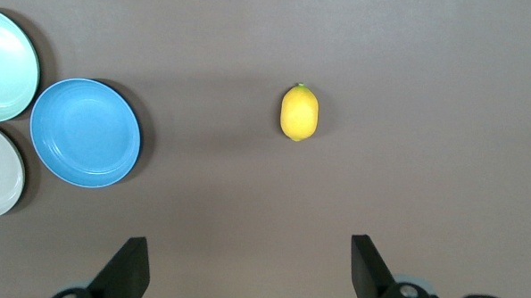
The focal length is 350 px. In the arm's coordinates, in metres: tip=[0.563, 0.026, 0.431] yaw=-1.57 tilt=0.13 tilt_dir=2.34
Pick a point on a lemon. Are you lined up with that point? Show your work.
Lemon: pixel (300, 104)
Going straight down, the gripper lands at: (285, 104)
Gap right in the image ≈ 0.022 m
Gap up in the image ≈ 0.000 m
Image right, in the arm's axes = (cos(yaw), sin(yaw)) = (cos(-1.57), sin(-1.57)) = (0.001, -1.000)
Image up, in the arm's axes = (-sin(yaw), cos(yaw)) = (1.000, 0.001)
Move = gap right · image right + gap up · image up = 0.022 · (0.001, -1.000) + 0.000 · (1.000, 0.001) = (0.000, -0.022) m
Goal = tip + move = (0.563, 0.026) + (0.000, -0.022) = (0.563, 0.004) m
Distance to move = √(0.000² + (-0.022)²) = 0.022 m
Lined up (within 0.02 m)? 0.022 ≥ 0.02, so no
